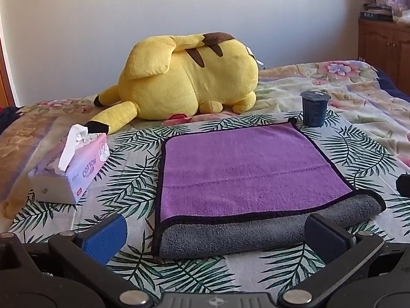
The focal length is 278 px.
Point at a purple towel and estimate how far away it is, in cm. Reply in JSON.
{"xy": [245, 169], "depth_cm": 44.6}
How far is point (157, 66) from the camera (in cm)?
64.5
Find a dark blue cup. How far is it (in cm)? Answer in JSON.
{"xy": [314, 109], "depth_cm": 56.6}
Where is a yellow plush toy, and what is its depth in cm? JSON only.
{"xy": [188, 77], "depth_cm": 70.2}
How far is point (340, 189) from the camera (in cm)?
38.1
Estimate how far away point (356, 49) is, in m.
1.767
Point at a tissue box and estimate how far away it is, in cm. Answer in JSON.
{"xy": [73, 167], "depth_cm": 38.6}
